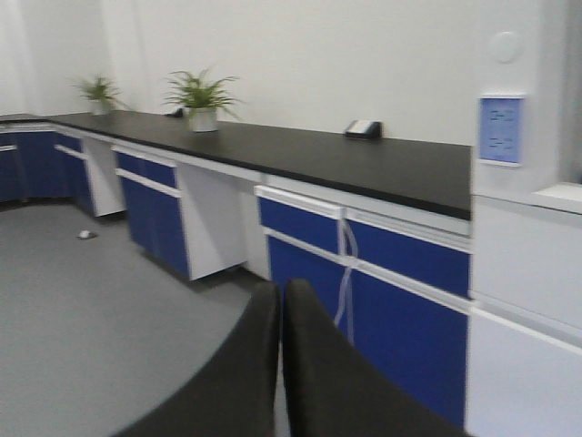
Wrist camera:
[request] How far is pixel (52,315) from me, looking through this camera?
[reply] about 7.1 ft
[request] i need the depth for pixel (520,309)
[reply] about 2.6 ft
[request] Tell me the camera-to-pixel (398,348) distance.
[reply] about 4.0 ft
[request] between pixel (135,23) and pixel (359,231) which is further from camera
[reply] pixel (135,23)
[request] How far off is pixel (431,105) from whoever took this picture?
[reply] about 5.3 ft
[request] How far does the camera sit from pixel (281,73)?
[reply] about 7.4 ft
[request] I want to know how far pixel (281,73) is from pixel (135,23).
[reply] about 6.2 ft
